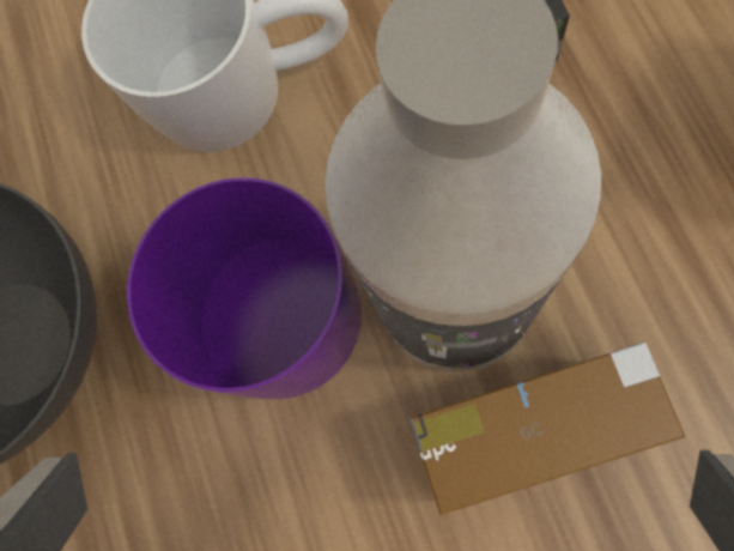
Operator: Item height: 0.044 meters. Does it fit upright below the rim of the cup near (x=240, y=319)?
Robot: yes
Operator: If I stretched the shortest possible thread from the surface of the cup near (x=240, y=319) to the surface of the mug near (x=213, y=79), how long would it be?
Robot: 0.045 meters
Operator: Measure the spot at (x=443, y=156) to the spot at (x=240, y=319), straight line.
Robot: 0.195 meters
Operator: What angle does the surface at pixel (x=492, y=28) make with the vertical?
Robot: 90 degrees
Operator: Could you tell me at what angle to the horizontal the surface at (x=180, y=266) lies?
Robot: 88 degrees
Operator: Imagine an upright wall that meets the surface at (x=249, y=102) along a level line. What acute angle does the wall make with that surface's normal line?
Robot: 86 degrees
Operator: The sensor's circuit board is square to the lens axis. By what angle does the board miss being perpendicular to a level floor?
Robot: 74 degrees
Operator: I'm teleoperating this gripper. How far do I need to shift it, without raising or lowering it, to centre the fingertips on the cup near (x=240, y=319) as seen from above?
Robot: 0.089 meters
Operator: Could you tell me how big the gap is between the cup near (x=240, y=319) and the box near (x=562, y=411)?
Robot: 0.039 meters
